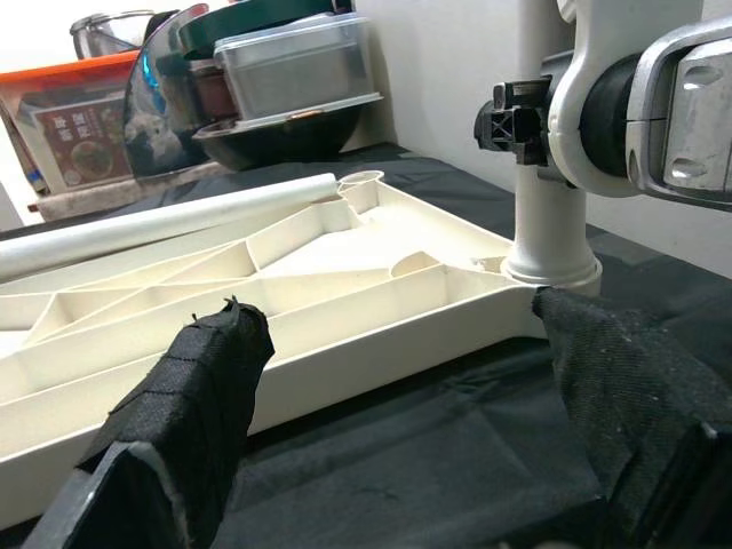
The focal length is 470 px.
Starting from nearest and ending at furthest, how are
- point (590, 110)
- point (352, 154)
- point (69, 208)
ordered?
point (590, 110)
point (352, 154)
point (69, 208)

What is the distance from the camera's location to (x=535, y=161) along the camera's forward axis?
218 millimetres

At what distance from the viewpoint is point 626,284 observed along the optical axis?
1.022 feet

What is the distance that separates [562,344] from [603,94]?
12.0 centimetres

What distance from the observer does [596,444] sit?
0.261 ft

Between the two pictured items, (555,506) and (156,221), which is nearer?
(555,506)

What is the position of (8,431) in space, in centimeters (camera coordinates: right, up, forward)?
(-17.0, -7.5, 21.8)

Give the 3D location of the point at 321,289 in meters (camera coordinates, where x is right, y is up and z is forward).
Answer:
(-0.032, -0.011, 0.311)

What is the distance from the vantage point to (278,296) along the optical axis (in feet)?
1.047

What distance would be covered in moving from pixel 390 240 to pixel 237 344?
35.5 centimetres

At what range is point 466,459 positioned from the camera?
204 millimetres

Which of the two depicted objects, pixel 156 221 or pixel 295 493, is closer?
pixel 295 493

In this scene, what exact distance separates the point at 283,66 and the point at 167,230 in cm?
45.6

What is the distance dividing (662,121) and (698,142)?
0.015 meters

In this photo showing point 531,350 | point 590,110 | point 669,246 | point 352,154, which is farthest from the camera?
point 352,154

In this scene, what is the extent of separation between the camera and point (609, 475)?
7.6 cm

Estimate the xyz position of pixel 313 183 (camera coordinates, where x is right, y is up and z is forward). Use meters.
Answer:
(-0.060, 0.096, 0.497)

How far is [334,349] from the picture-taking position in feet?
0.745

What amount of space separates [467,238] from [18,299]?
0.374 meters

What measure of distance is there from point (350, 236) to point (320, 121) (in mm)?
440

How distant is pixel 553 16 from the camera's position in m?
0.201

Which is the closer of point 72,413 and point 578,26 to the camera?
point 578,26

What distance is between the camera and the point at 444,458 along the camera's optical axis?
0.207 metres
